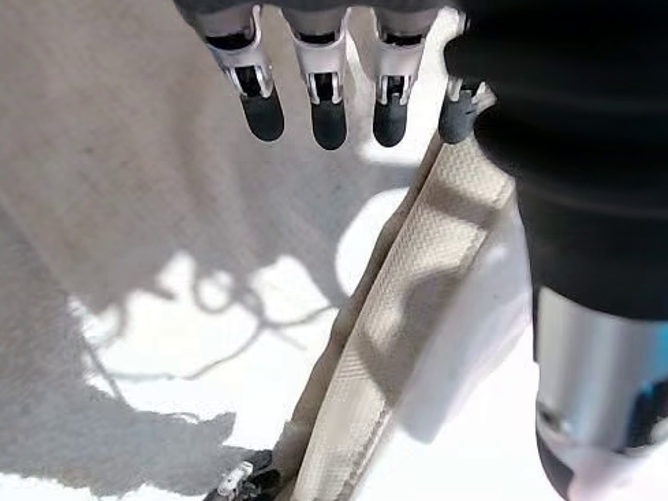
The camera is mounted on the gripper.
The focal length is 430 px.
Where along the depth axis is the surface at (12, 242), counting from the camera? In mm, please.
About 289 millimeters.
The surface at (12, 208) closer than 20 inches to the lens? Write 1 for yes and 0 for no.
1
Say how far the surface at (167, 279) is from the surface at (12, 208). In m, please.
Best guess: 0.111 meters.
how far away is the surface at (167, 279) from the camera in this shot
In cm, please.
Maybe 29.1 centimeters.
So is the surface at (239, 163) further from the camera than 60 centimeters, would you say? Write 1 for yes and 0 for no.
0
